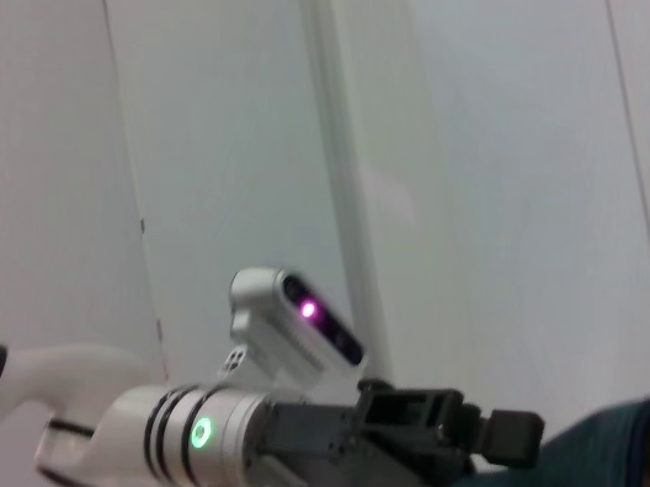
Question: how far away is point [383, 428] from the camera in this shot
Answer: around 0.32 m

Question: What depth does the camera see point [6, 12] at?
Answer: around 1.31 m

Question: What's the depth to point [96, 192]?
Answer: around 1.34 m

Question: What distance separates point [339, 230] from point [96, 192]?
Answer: around 0.44 m

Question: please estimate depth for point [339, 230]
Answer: around 1.40 m

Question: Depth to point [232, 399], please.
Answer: around 0.39 m

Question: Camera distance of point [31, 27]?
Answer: around 1.32 m

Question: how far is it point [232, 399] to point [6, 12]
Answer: around 1.16 m

